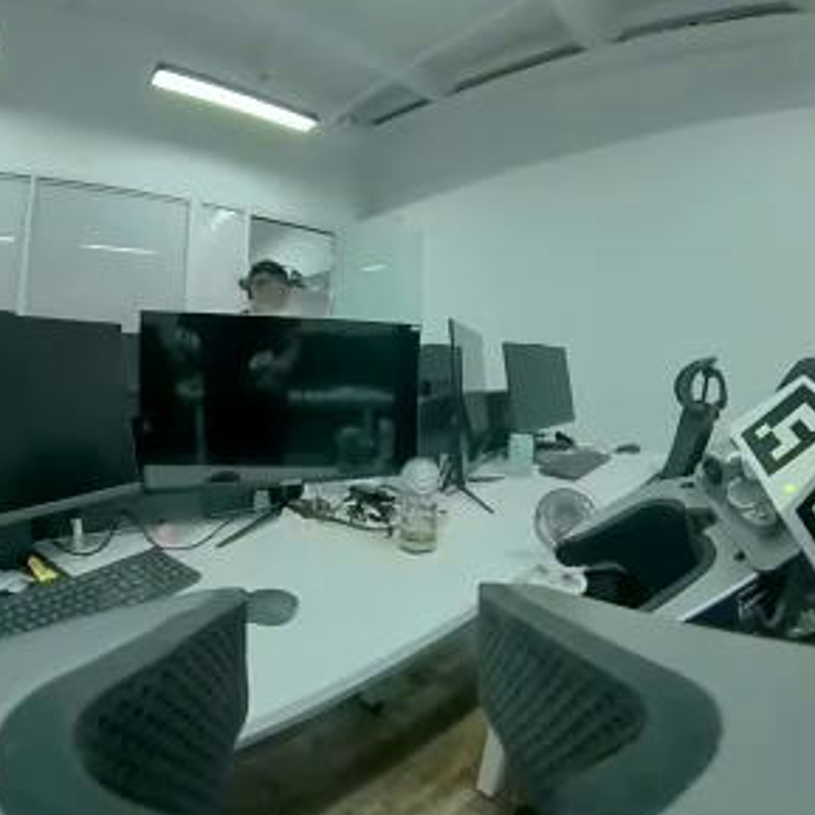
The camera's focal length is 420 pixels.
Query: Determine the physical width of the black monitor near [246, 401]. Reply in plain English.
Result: The true width of the black monitor near [246, 401] is 352mm.
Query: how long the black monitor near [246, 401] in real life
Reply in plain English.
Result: From one end to the other, the black monitor near [246, 401] is roughly 605mm.
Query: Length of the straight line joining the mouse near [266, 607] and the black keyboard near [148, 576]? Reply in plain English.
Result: Going straight from the mouse near [266, 607] to the black keyboard near [148, 576] covers 214mm.
